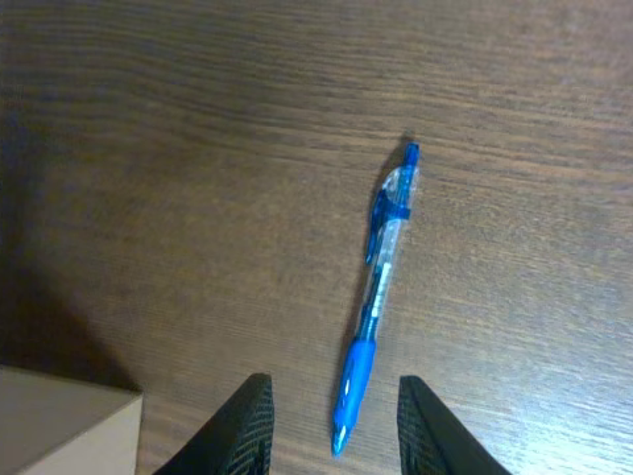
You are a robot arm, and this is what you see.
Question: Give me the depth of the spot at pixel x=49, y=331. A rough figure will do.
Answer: Roughly 9 inches from the viewpoint.

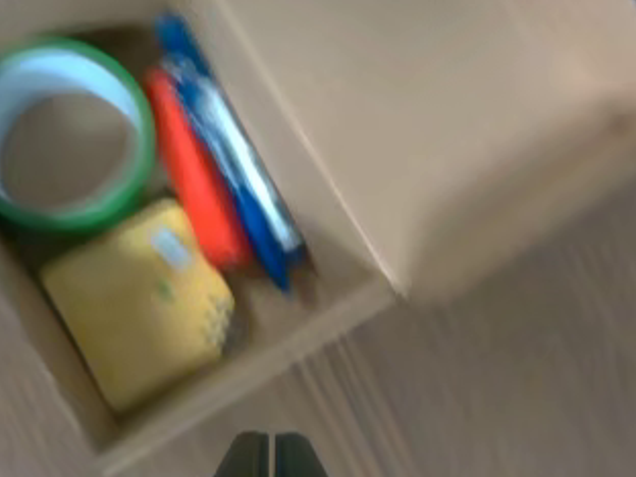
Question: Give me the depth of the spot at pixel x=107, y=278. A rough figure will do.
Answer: Roughly 13 inches from the viewpoint.

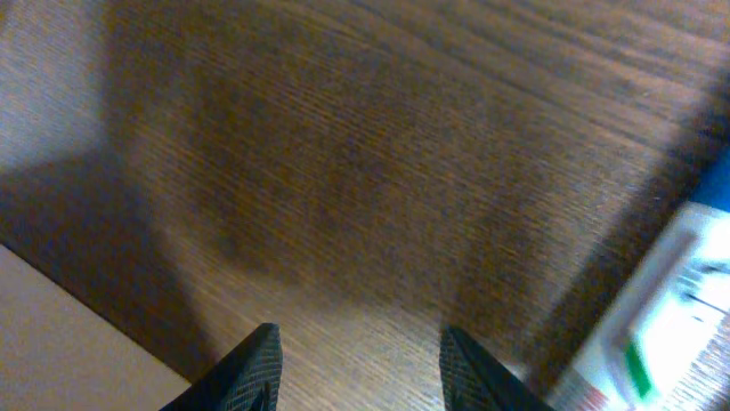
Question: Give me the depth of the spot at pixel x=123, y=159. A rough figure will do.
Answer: Roughly 5 inches from the viewpoint.

